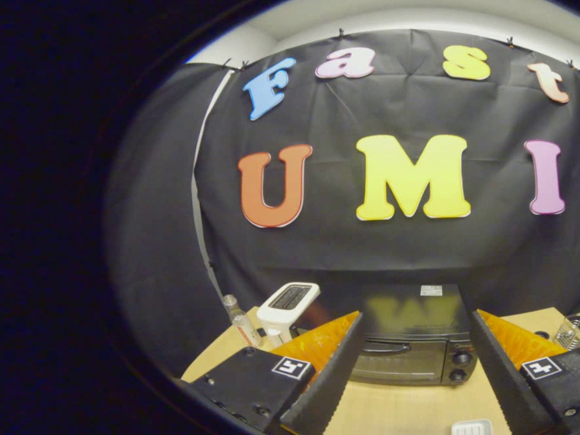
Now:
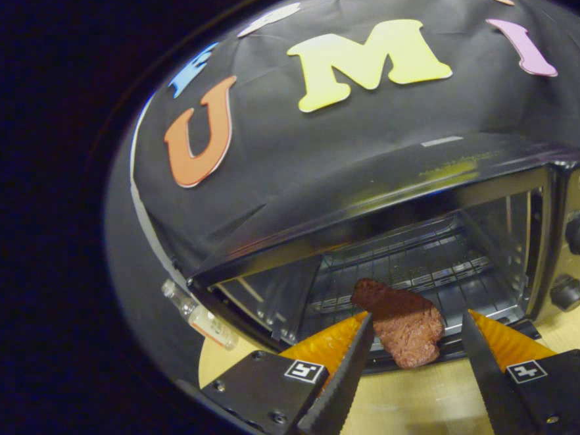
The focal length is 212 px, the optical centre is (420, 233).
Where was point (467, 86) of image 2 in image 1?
[478, 227]
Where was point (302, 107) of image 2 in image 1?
[358, 214]
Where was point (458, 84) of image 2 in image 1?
[472, 223]
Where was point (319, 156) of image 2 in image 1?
[360, 255]
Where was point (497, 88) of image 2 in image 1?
[502, 229]
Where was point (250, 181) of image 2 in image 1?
[305, 250]
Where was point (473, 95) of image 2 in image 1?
[480, 235]
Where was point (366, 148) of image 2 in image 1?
[392, 260]
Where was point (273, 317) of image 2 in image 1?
hidden
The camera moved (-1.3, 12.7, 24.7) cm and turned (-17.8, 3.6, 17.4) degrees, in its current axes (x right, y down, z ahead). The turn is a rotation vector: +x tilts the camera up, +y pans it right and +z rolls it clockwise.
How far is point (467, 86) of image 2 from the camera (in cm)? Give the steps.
Same point in image 1: (478, 227)
Lens distortion: too large to triangulate
Depth ≈ 36.9 cm
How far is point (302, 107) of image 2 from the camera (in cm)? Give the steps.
Same point in image 1: (358, 214)
Lens distortion: too large to triangulate
Depth ≈ 32.5 cm
